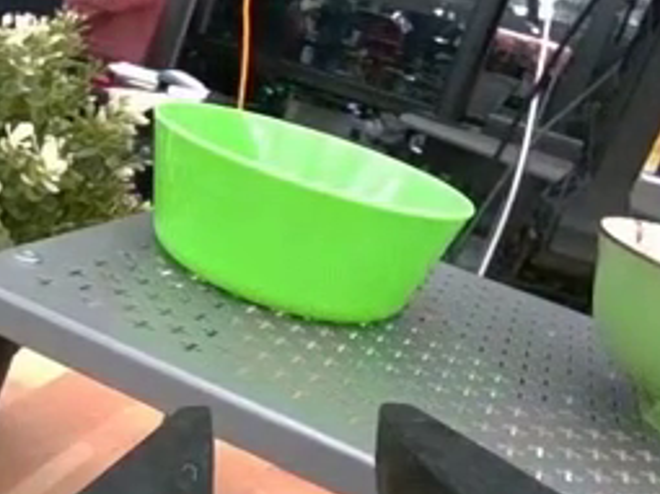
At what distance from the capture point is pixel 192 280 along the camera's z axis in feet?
0.913

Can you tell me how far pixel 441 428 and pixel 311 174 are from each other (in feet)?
0.895

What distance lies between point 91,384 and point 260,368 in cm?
31.3

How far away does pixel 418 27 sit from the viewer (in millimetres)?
2965

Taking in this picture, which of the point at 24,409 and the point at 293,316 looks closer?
the point at 293,316

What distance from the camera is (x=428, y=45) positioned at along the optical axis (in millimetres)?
2971

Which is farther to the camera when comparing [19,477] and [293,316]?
[19,477]

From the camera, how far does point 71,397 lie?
48.5cm

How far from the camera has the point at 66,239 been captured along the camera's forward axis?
272 mm

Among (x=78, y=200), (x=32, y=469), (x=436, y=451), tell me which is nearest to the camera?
(x=436, y=451)

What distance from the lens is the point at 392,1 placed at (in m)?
2.964

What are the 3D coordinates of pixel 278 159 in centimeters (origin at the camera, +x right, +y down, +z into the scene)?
(-2.4, -3.7, 36.3)

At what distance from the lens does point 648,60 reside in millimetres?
680

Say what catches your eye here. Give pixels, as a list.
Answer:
- stand (405, 386)

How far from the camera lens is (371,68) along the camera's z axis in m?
2.999

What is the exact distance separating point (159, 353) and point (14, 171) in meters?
0.128

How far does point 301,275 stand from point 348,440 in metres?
0.082

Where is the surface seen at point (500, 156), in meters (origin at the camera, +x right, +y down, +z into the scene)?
(0.239, -0.128, 1.270)
